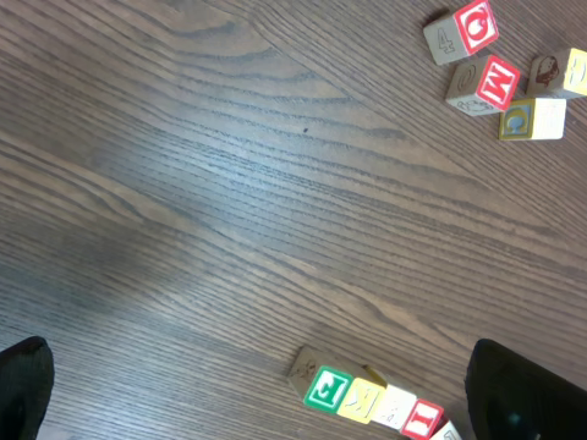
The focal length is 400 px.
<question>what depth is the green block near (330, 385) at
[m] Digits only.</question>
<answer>0.27</answer>
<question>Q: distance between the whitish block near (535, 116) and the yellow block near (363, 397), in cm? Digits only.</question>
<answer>24</answer>
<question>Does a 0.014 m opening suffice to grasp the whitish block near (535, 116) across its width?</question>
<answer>No</answer>
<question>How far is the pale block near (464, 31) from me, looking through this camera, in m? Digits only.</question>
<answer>0.26</answer>
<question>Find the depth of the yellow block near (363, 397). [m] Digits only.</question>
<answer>0.28</answer>
